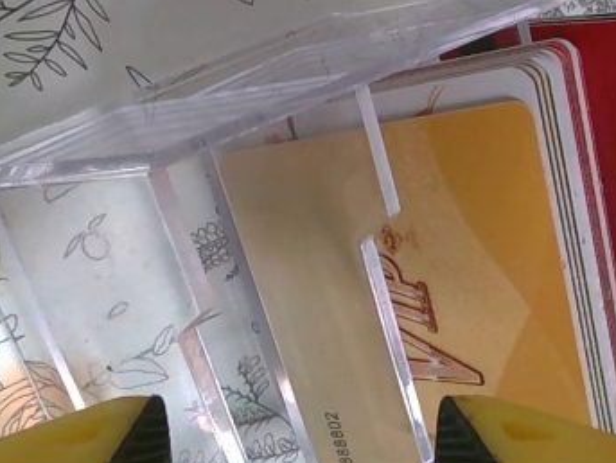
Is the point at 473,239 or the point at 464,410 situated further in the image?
the point at 473,239

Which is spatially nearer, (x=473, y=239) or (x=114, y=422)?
(x=114, y=422)

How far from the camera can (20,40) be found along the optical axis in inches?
4.71

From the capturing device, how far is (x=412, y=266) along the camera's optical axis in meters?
0.121

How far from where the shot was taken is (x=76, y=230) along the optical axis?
5.17 inches

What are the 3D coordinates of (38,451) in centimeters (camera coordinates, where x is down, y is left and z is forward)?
(2.3, 2.8, 7.5)

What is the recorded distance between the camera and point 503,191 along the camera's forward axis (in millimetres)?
110

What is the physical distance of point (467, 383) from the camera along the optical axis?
0.420 feet

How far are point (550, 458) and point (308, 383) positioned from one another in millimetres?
72

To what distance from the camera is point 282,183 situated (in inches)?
4.79

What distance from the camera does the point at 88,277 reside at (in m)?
0.134

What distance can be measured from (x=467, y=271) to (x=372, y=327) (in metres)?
0.020

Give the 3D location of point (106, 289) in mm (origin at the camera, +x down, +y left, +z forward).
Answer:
(11, 39, 137)

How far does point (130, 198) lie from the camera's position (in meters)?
0.137

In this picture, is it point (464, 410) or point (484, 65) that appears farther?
point (484, 65)

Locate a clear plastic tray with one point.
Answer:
(250, 99)

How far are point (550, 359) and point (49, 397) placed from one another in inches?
3.57
